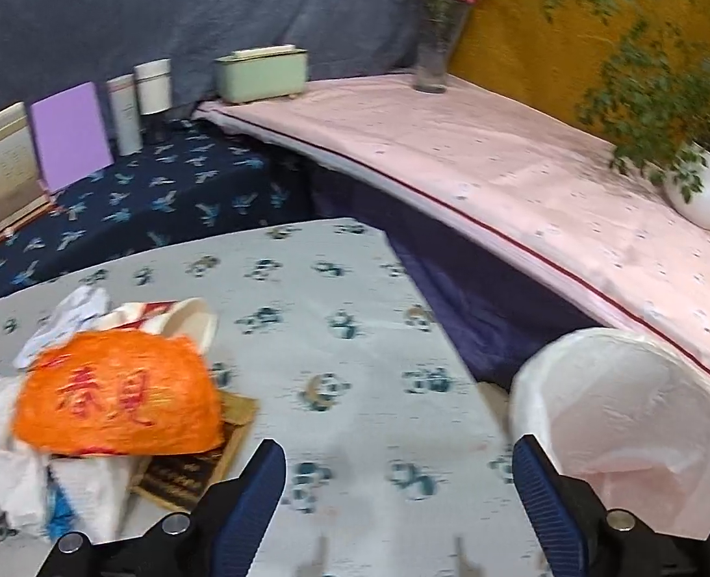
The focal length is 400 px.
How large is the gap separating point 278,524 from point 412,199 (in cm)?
39.4

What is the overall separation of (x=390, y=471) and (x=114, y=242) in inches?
22.05

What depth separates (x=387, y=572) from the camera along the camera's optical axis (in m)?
0.184

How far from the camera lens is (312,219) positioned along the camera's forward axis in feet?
2.879

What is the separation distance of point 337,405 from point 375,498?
0.076 meters

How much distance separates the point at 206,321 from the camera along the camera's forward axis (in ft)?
1.078

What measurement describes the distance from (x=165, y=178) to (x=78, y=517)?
0.631 meters

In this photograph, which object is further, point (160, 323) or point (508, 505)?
point (160, 323)

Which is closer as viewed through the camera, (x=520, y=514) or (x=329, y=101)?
(x=520, y=514)

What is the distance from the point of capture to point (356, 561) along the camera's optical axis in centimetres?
18.9

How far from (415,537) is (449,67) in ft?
4.127

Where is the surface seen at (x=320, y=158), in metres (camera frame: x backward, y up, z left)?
(-0.596, 0.201, 0.056)

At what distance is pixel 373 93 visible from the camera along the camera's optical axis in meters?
0.920

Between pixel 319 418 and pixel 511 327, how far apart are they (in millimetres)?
480

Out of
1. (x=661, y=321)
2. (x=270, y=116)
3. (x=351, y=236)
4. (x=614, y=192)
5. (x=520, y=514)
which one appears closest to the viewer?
(x=520, y=514)

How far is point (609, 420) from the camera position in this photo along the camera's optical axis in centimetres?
36.6

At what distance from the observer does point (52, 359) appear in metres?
0.209

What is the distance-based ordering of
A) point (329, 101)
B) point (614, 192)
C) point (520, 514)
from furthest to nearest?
1. point (329, 101)
2. point (614, 192)
3. point (520, 514)

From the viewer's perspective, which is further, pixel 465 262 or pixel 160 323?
pixel 465 262

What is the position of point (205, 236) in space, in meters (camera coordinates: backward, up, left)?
(-0.710, 0.101, 0.280)

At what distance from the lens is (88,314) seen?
0.329 m

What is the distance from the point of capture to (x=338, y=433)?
0.845 ft

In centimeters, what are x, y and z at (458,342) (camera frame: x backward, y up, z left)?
(-75.7, -10.4, -20.2)
